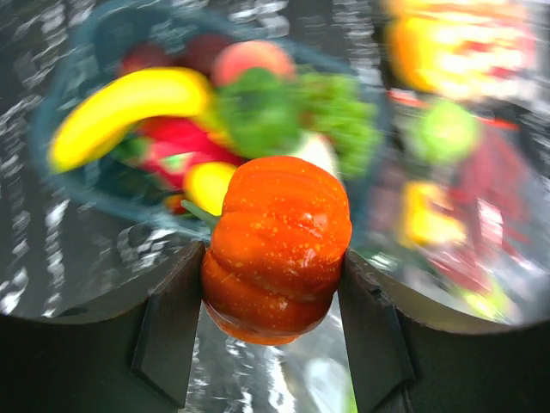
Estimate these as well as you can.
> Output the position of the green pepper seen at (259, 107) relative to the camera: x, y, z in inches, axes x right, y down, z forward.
[-0.6, -3.4, 11.0]
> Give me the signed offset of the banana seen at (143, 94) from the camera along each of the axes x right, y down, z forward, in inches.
[-4.5, -3.9, 11.3]
